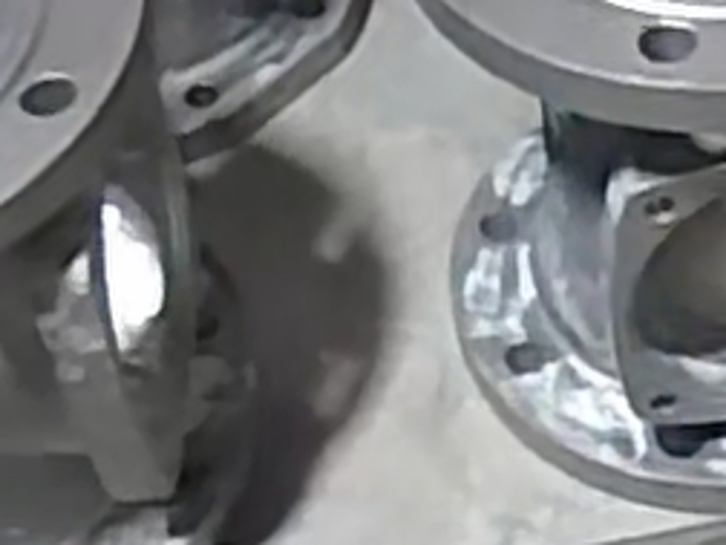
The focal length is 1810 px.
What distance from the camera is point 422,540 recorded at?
2.530ft

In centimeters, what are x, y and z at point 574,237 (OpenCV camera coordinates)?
(8.8, -1.4, 74.8)

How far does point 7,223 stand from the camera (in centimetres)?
59.9

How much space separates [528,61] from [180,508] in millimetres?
272

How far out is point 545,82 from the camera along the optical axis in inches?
23.80

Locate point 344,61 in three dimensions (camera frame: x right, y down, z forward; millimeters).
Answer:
(-10, -113, 968)

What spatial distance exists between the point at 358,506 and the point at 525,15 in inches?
10.43

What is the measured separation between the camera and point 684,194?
637mm

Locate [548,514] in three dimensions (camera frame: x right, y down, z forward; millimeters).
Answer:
(80, 103, 772)

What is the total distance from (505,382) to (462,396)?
0.122 feet

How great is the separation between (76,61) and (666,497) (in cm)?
30.9

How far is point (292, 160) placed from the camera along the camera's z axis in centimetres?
93.7

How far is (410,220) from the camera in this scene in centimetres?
89.8

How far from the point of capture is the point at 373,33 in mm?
971

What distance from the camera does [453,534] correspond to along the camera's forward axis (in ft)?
2.53

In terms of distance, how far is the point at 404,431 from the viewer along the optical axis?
0.82 meters
